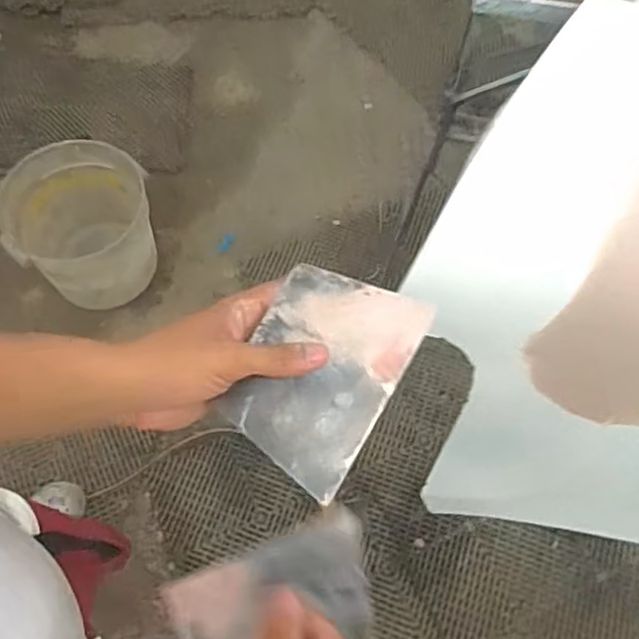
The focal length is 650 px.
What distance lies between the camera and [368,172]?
1.790 meters

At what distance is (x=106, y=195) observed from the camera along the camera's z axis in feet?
5.195

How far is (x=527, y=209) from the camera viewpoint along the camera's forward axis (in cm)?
68.3

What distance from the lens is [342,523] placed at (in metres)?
0.476

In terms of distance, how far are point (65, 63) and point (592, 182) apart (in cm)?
161.5

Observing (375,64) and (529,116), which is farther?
(375,64)

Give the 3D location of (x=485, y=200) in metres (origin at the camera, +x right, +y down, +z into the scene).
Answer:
(0.174, -0.125, 0.685)

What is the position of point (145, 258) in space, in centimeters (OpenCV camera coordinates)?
(-38.5, -13.5, 141.5)

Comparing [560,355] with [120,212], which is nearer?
[560,355]

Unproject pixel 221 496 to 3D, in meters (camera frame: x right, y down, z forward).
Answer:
(-0.218, 0.393, 1.442)

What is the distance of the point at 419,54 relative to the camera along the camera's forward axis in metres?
1.985

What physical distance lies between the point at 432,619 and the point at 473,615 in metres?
0.085

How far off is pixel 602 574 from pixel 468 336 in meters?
0.939

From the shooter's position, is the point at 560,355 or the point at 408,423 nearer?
the point at 560,355

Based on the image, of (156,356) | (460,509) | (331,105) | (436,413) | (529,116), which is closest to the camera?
(156,356)

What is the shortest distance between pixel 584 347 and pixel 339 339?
0.391 metres

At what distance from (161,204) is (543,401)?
121.2 centimetres

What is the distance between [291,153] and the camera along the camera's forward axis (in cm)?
183.0

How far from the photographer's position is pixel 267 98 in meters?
1.910

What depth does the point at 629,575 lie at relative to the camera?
55.12 inches

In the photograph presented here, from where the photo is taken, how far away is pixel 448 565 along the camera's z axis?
1392 mm

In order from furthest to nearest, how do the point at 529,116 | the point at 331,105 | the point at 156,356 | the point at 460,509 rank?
the point at 331,105 > the point at 460,509 > the point at 529,116 > the point at 156,356

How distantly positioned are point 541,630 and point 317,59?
165.2 cm
